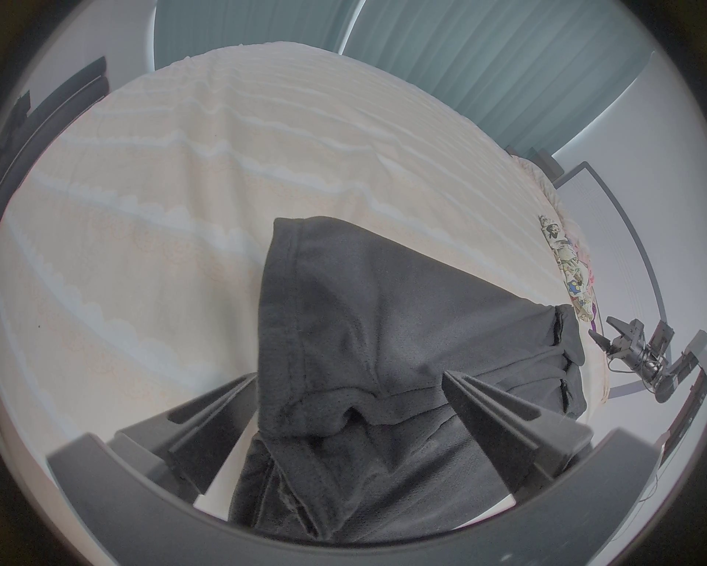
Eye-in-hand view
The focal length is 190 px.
depth at point [206, 166]: 0.116 m
point [186, 220] depth estimate: 0.098 m
nearer item, point [528, 270] vs point [292, 150]: point [292, 150]
